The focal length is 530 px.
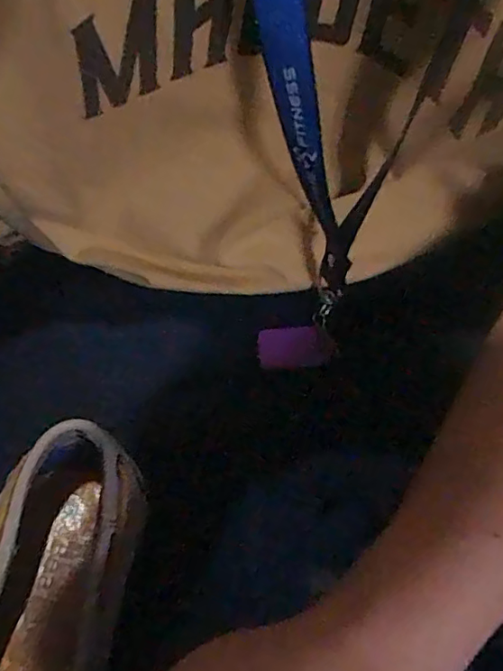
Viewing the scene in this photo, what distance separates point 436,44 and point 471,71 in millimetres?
19

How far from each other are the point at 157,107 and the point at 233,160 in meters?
0.05

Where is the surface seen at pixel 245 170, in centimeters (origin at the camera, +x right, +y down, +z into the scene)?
(-0.3, -8.7, 28.2)

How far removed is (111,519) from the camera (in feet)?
0.72

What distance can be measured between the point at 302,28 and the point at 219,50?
0.05 metres

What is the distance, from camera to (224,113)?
10.06 inches

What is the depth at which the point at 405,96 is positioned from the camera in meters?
0.24

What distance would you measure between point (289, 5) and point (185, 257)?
0.16 meters

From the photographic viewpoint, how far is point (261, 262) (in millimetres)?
323

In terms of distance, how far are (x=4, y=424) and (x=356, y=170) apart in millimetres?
252

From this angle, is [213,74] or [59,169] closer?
[213,74]

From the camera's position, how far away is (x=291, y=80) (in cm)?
21.1

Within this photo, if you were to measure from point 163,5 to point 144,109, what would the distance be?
50mm

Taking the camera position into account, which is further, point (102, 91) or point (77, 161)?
point (77, 161)

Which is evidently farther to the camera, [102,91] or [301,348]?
[301,348]

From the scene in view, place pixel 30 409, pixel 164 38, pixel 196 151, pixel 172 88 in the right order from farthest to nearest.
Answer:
pixel 30 409 > pixel 196 151 > pixel 172 88 > pixel 164 38

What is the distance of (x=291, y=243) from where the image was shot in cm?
32.0

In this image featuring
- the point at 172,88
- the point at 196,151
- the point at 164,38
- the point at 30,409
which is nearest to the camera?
the point at 164,38

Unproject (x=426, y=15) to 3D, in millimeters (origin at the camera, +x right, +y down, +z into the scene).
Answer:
(70, -128, 215)

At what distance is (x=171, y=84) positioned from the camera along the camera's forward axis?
0.769 feet

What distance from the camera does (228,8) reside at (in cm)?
20.9

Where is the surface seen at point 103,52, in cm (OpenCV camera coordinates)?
(-5.9, -11.3, 21.4)

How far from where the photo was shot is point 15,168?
286 mm
